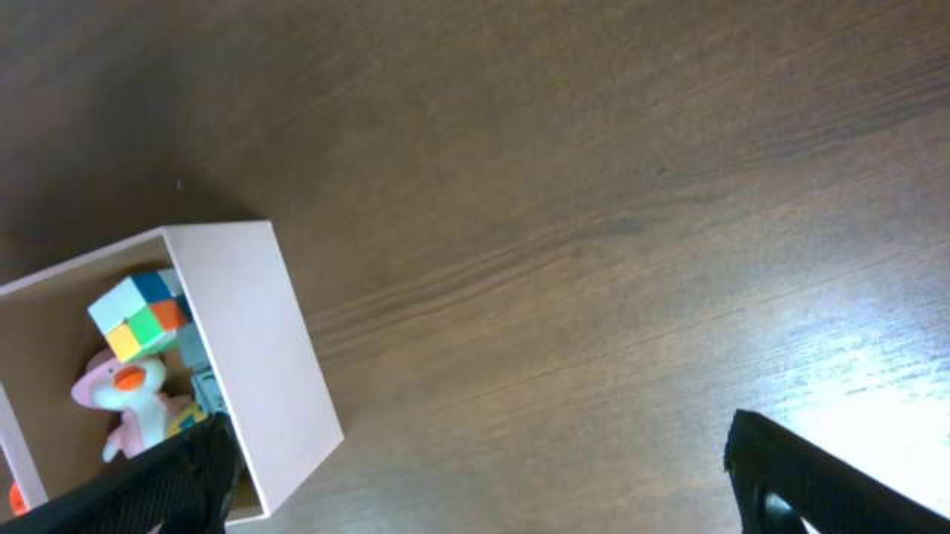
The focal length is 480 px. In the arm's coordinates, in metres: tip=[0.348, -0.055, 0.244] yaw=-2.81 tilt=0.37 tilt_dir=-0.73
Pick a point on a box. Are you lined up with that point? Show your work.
Box: at (226, 260)
Where the gripper would land: (539, 279)
Error right in the picture ≈ -0.214 m
Error up in the picture ≈ 0.012 m
Picture right, in the arm's axes = (cos(yaw), sin(yaw)) = (cos(-2.81), sin(-2.81)) = (-0.946, -0.326)
Picture up, in the arm's axes = (-sin(yaw), cos(yaw)) = (0.326, -0.946)
Move = error right * picture right + error up * picture up = -0.214 * (-0.946, -0.326) + 0.012 * (0.326, -0.946) = (0.206, 0.058) m
New position = tip + move = (0.348, -0.055) + (0.206, 0.058) = (0.554, 0.003) m
Distance to move = sqrt(0.206^2 + 0.058^2) = 0.214 m
Lined up (within 0.02 m)? 0.214 >= 0.02, so no
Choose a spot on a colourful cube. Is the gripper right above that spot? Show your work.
Colourful cube: at (140, 312)
Where the gripper would land: (539, 279)
Error right in the picture ≈ -0.287 m
Error up in the picture ≈ -0.028 m
Picture right, in the arm's axes = (cos(yaw), sin(yaw)) = (cos(-2.81), sin(-2.81)) = (-0.946, -0.326)
Picture up, in the arm's axes = (-sin(yaw), cos(yaw)) = (0.326, -0.946)
Move = error right * picture right + error up * picture up = -0.287 * (-0.946, -0.326) + (-0.028) * (0.326, -0.946) = (0.262, 0.120) m
New position = tip + move = (0.348, -0.055) + (0.262, 0.120) = (0.610, 0.065) m
Distance to move = sqrt(0.262^2 + 0.120^2) = 0.288 m
Lined up (within 0.02 m)? 0.288 >= 0.02, so no
